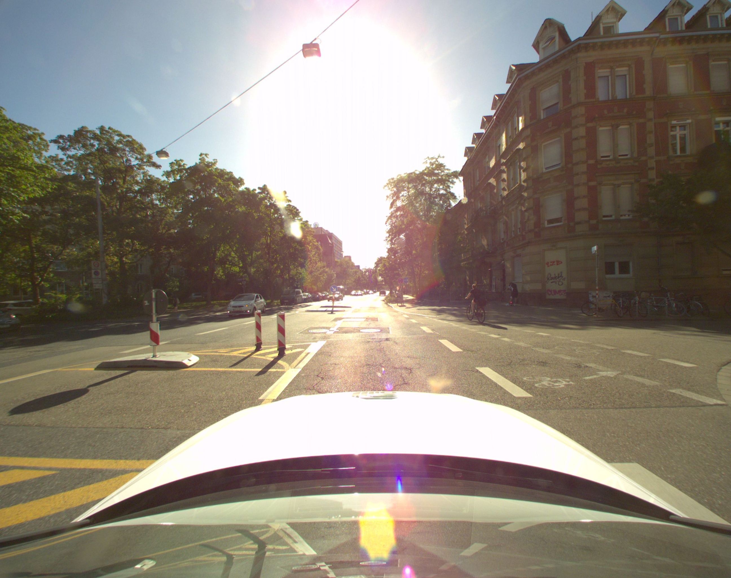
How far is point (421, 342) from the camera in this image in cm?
794

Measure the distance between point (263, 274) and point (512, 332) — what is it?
45.8 m

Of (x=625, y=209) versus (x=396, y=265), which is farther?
(x=396, y=265)

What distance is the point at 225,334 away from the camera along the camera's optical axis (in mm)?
9753

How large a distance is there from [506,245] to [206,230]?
83.1ft

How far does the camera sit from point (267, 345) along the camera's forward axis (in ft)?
25.4

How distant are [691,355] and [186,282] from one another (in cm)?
7360

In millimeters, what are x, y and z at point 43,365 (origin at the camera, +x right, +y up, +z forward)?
(-7490, -1757, 6256)

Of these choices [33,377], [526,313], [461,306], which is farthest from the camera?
[461,306]

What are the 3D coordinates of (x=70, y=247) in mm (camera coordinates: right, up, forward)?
(-23237, 3001, 21139)

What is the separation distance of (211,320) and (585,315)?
19473mm

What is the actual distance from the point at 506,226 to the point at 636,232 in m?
8.02

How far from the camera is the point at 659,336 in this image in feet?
25.7

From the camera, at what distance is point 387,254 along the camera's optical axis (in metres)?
40.2

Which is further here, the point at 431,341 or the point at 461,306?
the point at 461,306

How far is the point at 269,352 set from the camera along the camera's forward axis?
6528 millimetres

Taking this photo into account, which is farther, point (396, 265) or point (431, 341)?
point (396, 265)

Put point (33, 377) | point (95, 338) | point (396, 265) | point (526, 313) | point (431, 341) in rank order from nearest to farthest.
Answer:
point (33, 377) → point (431, 341) → point (95, 338) → point (526, 313) → point (396, 265)

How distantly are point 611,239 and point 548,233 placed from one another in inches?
127

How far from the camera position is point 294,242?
35.4m

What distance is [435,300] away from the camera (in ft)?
90.1

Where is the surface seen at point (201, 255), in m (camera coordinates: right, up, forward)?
(-17.80, 3.32, 28.82)

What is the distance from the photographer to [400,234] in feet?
122
